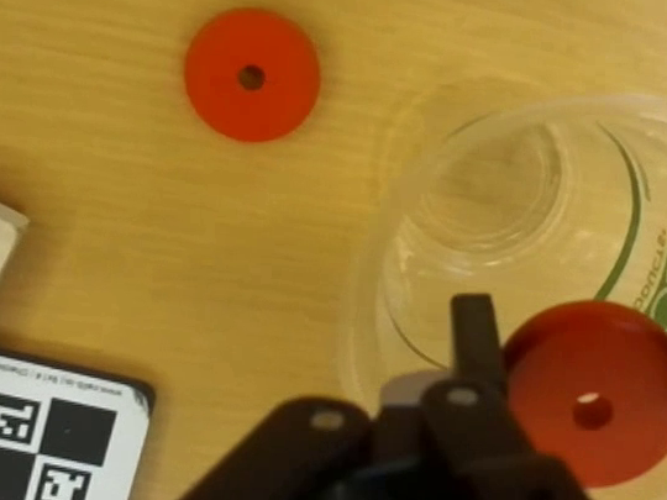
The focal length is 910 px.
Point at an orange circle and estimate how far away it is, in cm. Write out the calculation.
Pixel: (248, 54)
Endpoints: (185, 75), (319, 75)
Size in pixels = 319 − 185 = 134 px
Actual size ≈ 3.6 cm
Distance from the camera = focal length × actual size / size in pixels = 910 × 3.6 / 134 = 24.4 cm
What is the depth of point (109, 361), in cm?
28.4
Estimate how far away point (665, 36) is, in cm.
26.8
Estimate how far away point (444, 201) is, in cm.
27.7
